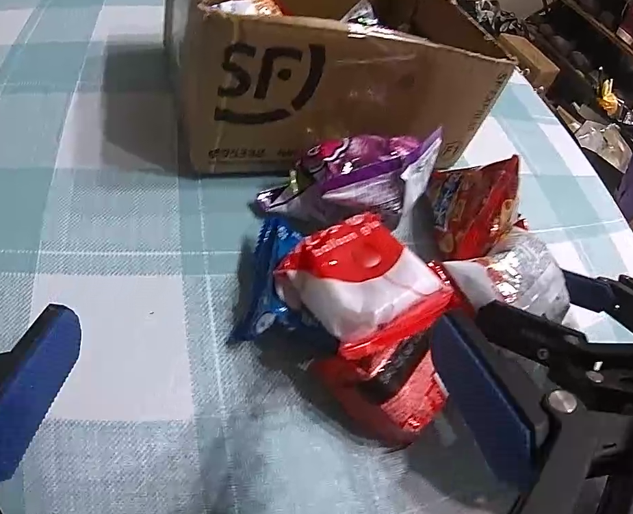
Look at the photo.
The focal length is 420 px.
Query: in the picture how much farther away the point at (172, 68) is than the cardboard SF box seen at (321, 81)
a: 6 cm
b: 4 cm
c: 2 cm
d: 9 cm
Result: a
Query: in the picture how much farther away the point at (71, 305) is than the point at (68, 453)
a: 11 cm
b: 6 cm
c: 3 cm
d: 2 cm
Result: c
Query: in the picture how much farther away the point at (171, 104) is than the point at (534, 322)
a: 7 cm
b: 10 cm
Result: b
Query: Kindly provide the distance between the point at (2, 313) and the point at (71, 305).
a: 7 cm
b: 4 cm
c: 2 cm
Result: b
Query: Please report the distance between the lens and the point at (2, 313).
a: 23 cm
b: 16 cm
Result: b
